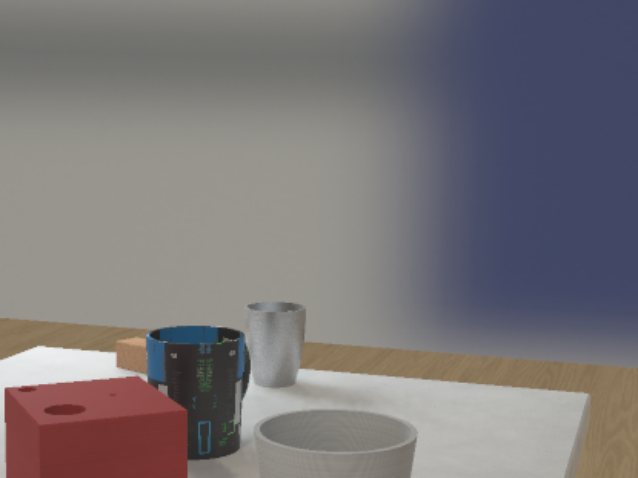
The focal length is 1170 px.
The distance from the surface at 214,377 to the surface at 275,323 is 8 in.
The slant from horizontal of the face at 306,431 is 82 deg.
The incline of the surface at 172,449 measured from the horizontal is 90 deg.
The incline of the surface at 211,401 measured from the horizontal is 88 deg.
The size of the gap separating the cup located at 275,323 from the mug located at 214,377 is 4 in.
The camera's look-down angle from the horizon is 7 deg.
